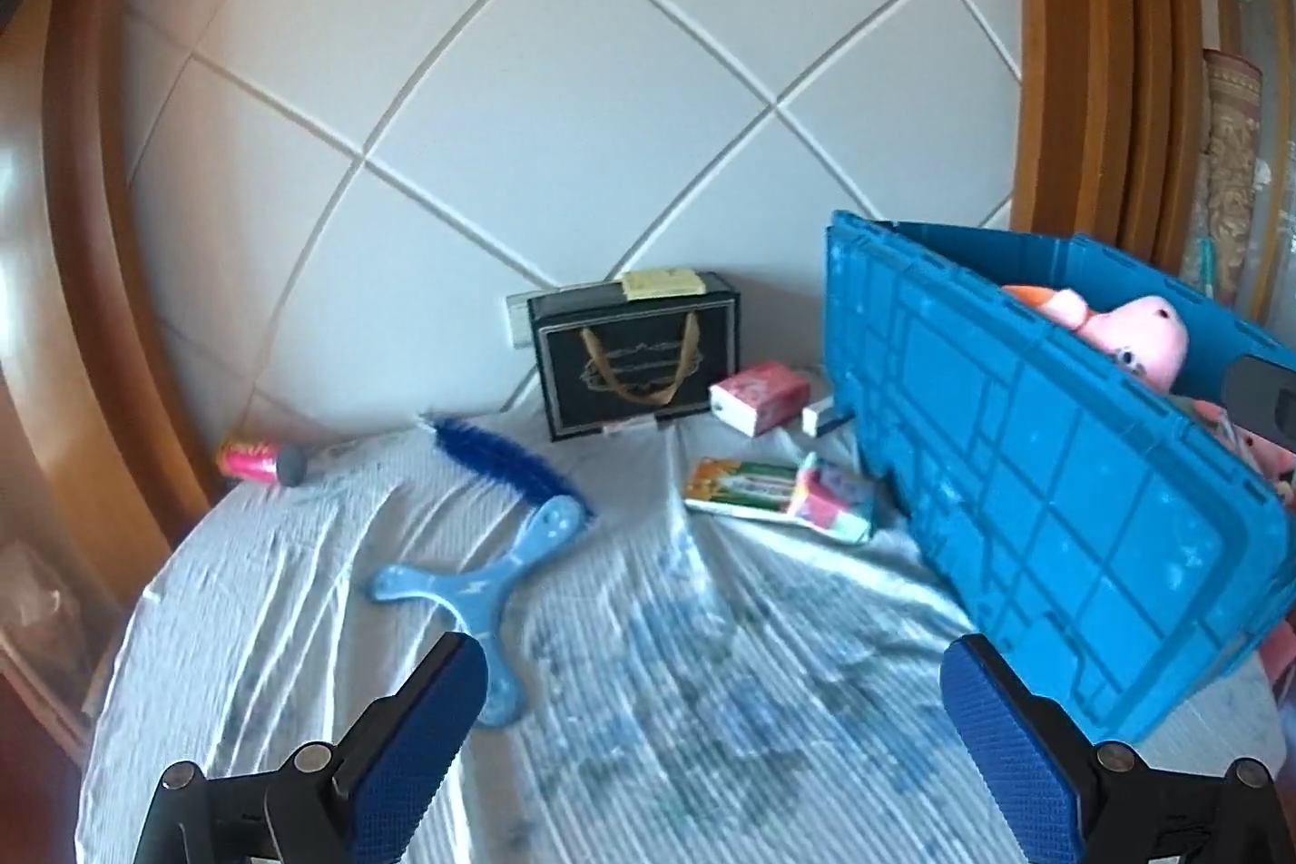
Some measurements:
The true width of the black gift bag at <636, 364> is 27.1 cm.
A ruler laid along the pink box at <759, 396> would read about 13.9 cm.
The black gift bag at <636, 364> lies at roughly 72.1 cm from the camera.
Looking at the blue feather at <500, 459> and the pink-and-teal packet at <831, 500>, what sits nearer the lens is the pink-and-teal packet.
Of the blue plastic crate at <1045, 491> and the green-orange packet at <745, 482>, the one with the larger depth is the green-orange packet.
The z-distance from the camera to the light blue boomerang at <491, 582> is 51.8 cm.
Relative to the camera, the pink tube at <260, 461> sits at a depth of 64.8 cm.
